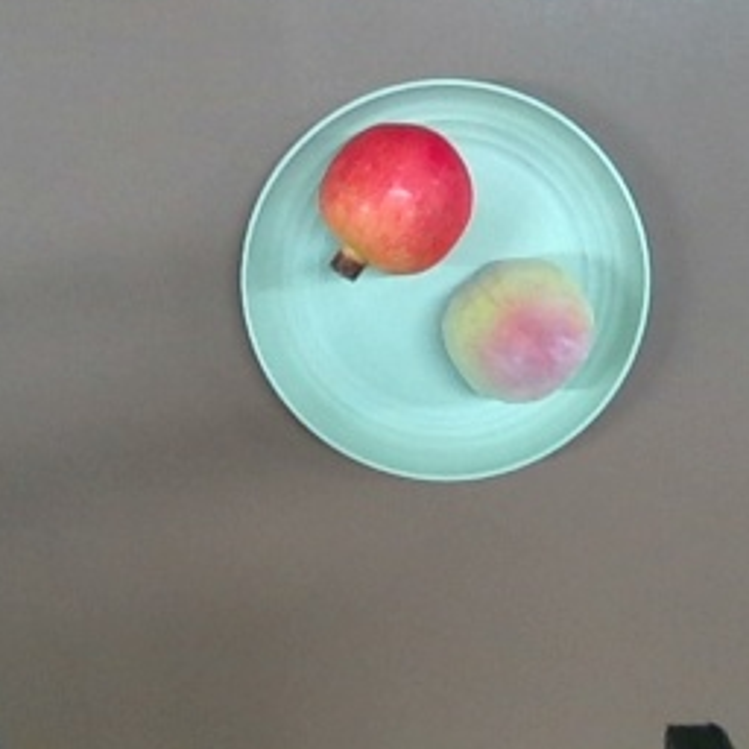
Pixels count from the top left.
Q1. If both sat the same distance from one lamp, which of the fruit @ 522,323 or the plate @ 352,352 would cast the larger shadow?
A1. the plate

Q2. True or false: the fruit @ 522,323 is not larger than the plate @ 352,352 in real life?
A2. true

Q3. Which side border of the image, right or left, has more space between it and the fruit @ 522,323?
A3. left

